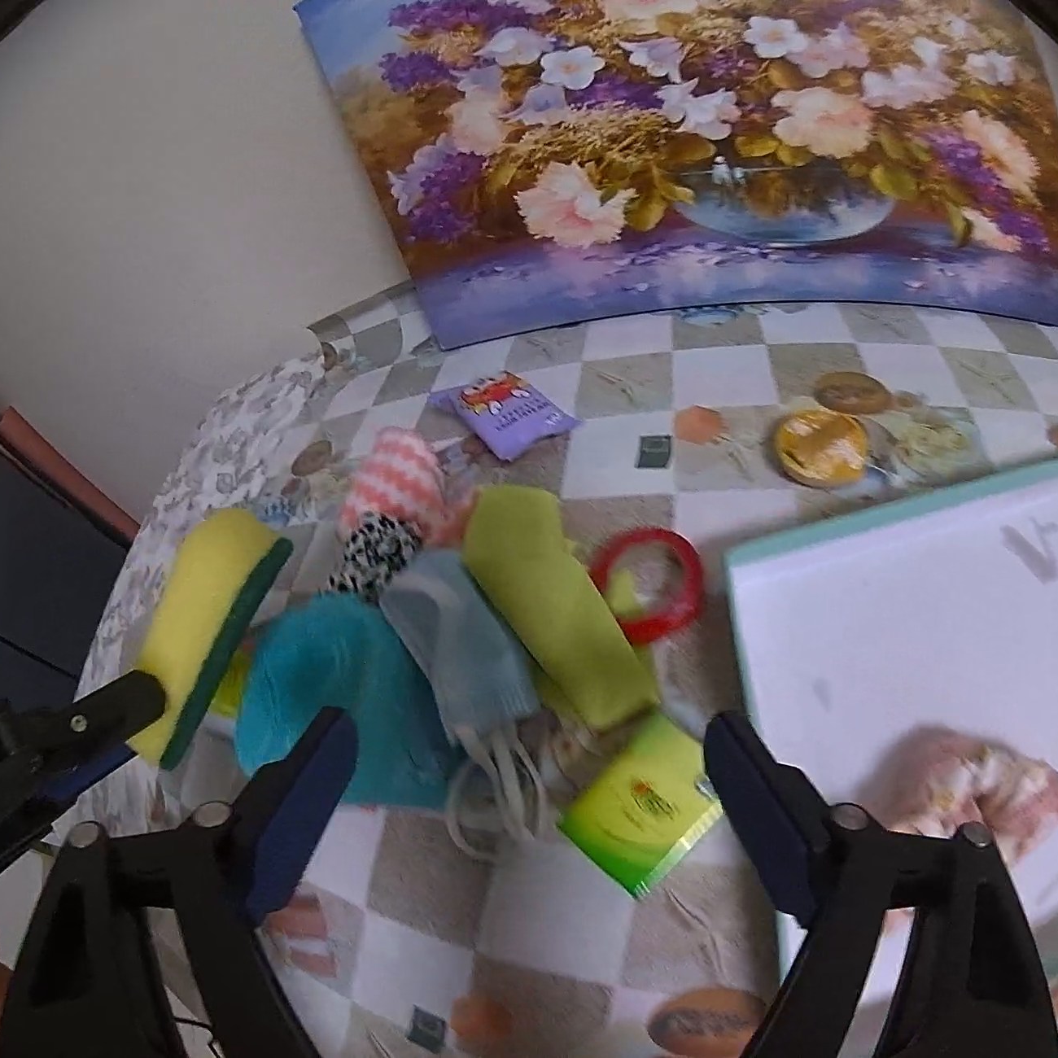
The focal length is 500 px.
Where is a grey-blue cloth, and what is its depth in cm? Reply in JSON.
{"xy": [461, 644], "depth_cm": 19.8}
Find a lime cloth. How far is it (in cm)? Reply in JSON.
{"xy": [550, 603], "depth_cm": 22.5}
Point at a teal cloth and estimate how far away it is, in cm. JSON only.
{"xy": [330, 676], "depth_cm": 17.4}
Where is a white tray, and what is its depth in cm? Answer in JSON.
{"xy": [949, 603], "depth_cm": 17.0}
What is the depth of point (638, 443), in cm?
28.4
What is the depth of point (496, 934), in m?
0.18
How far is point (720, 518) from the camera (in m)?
0.24
